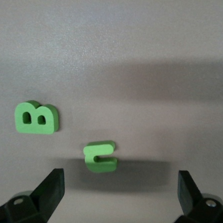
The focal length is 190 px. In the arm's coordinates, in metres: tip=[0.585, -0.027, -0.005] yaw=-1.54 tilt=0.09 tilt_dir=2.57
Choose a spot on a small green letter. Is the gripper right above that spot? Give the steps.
Small green letter: at (100, 148)
Where the gripper would land: (121, 179)
Error right in the picture ≈ -0.014 m
Error up in the picture ≈ 0.031 m
Picture right, in the arm's axes = (cos(yaw), sin(yaw)) = (cos(-1.54), sin(-1.54)) = (0.031, -1.000)
Picture up, in the arm's axes = (-sin(yaw), cos(yaw)) = (1.000, 0.031)
Move = error right · picture right + error up · picture up = -0.014 · (0.031, -1.000) + 0.031 · (1.000, 0.031) = (0.031, 0.015) m
New position = tip + move = (0.585, -0.027) + (0.031, 0.015) = (0.616, -0.012) m
Length of the move = √(0.031² + 0.015²) = 0.034 m
Lined up (within 0.02 m)? 0.034 ≥ 0.02, so no
